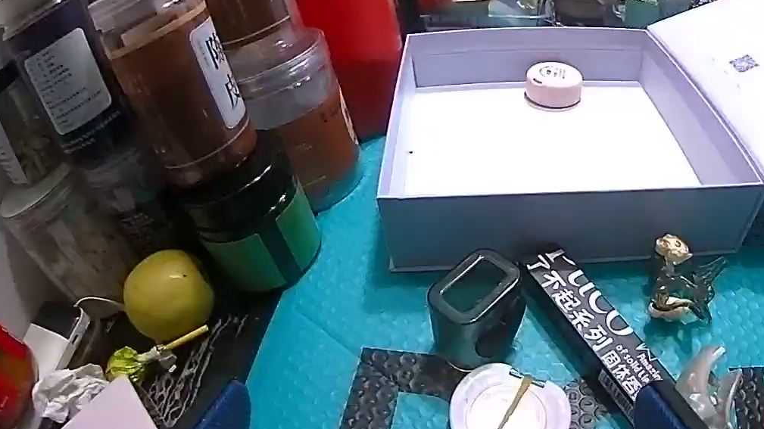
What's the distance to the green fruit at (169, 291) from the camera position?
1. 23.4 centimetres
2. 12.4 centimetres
1
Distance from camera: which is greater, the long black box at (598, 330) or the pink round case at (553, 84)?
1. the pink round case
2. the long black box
1
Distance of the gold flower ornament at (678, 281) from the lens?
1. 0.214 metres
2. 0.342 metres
1
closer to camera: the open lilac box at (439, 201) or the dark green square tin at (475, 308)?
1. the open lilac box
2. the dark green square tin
2
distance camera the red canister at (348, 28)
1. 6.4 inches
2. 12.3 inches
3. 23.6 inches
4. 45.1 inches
2
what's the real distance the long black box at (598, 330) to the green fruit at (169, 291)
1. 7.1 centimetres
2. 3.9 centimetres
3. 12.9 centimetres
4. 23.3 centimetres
4
